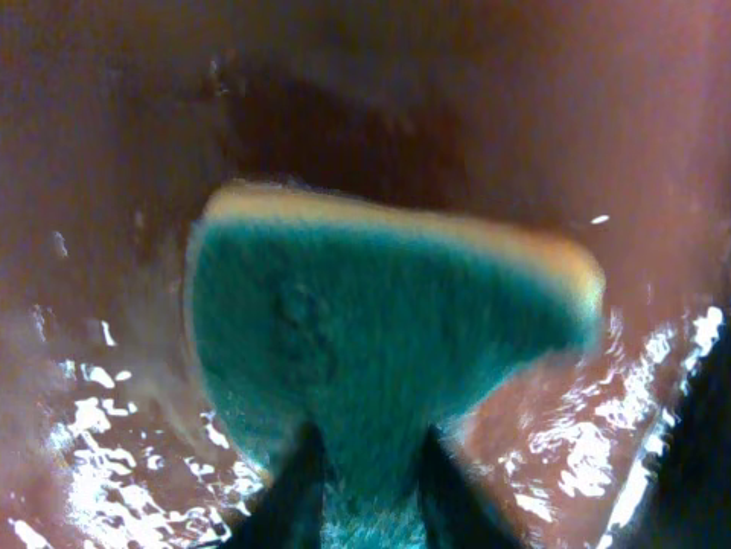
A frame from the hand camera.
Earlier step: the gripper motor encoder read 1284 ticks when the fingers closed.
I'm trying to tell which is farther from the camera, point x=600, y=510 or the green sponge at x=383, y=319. point x=600, y=510
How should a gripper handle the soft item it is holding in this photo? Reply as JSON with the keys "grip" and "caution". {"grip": "hold it firmly from both sides, letting it compress a little", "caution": "avoid twisting or pulling hard, since it is soft and could slip or tear"}
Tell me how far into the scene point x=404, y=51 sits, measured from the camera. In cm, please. 8.3
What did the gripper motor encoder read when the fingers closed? The encoder read 1284 ticks when the fingers closed.
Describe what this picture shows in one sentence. A blurry close-up shows a green sponge-like pad with a yellowish edge held between dark gripper fingers, over a shiny reddish-brown surface with bright reflections.
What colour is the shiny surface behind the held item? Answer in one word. Brown
